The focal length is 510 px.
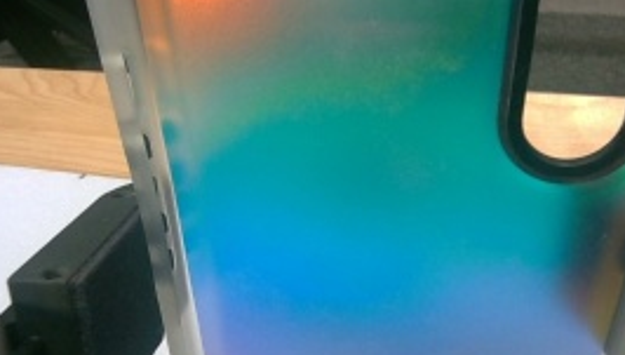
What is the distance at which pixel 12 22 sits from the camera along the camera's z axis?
137.9cm

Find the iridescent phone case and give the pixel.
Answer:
(388, 255)

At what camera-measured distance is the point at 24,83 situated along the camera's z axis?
39.5 centimetres

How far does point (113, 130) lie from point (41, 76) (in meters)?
0.10

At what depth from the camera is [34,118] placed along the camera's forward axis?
36.6 cm

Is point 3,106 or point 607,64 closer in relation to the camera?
point 3,106

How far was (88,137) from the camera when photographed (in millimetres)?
343

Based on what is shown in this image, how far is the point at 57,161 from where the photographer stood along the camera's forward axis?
1.098 feet

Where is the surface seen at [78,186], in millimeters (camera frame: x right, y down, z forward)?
(-127, 6, 284)

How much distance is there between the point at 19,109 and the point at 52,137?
5.0cm

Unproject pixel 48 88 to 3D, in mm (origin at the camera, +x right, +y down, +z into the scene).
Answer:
(-193, -64, 386)

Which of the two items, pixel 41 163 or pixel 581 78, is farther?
pixel 581 78

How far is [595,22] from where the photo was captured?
4.020ft

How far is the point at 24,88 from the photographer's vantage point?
0.39m

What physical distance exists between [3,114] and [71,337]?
368 millimetres

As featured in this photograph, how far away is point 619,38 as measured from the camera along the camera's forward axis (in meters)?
1.18

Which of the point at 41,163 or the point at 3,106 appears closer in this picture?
the point at 41,163

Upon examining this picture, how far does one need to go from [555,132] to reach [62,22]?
4.820 ft
